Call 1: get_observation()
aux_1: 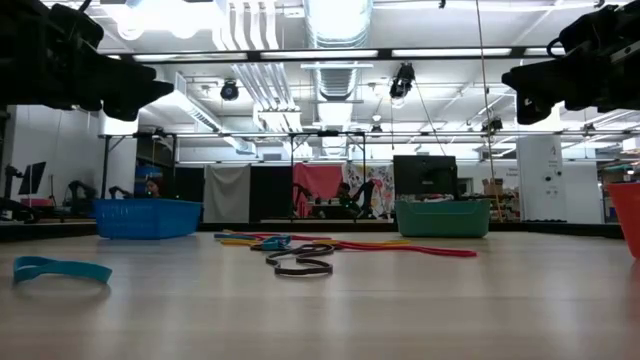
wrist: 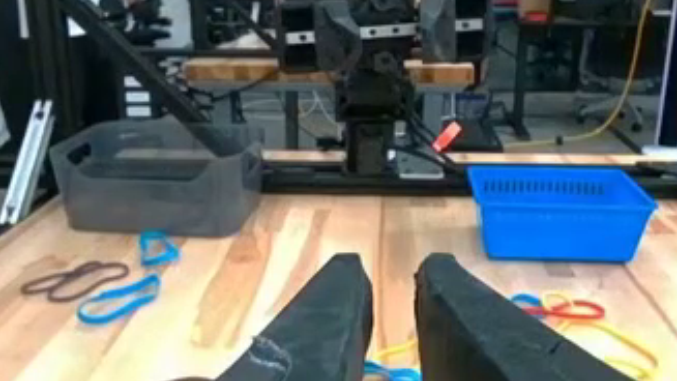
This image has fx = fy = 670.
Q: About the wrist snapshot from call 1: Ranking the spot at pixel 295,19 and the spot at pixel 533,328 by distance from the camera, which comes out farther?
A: Farther: the spot at pixel 295,19
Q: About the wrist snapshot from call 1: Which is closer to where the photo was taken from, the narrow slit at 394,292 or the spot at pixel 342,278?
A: The spot at pixel 342,278 is closer to the camera.
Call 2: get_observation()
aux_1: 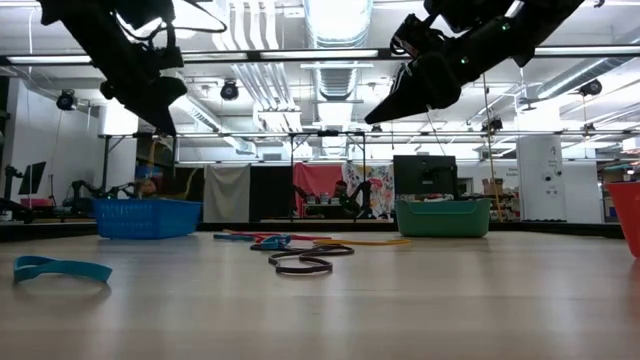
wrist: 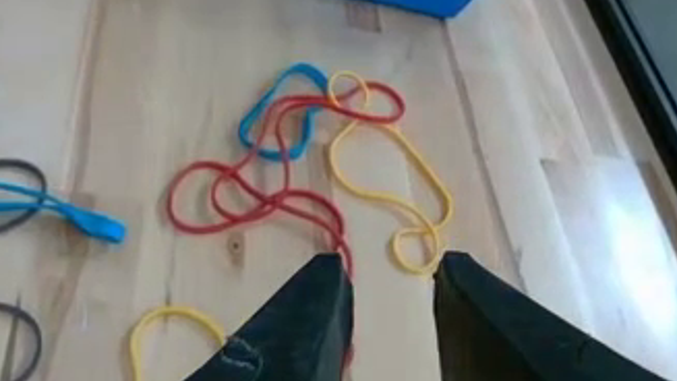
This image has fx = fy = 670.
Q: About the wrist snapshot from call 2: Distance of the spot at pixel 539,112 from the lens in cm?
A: Roughly 42.2cm from the viewpoint.
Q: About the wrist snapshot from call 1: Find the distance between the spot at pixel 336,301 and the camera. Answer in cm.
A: About 8.6cm from the camera.
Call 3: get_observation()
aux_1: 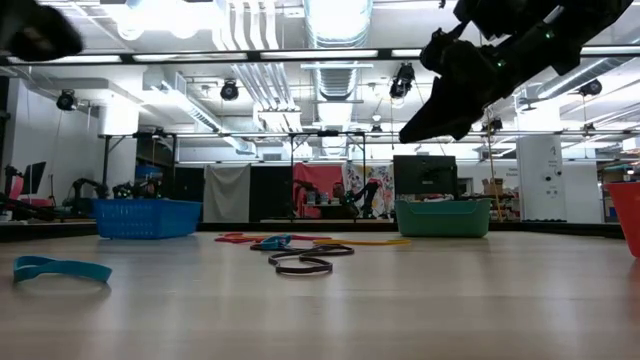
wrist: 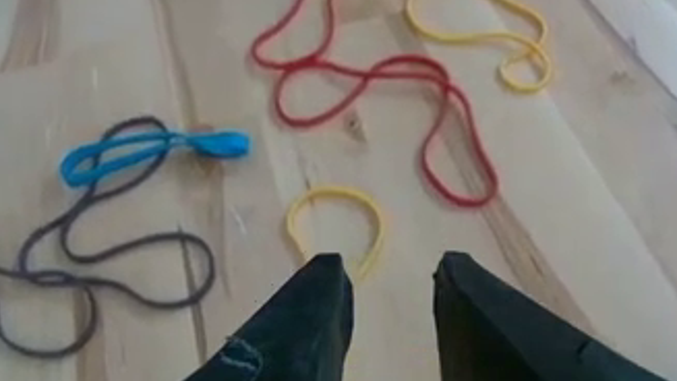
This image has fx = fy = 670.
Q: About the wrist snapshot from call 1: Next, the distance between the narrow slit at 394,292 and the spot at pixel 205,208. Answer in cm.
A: Roughly 21.2cm.
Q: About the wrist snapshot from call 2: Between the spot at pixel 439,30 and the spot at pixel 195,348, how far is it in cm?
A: Straight line: 27.3cm.
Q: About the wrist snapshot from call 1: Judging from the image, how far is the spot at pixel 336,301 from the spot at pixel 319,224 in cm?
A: About 60.5cm.
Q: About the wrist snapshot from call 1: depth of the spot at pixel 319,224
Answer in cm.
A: Looks like 69.0cm.
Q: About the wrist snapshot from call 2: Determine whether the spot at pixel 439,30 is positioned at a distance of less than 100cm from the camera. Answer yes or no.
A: yes
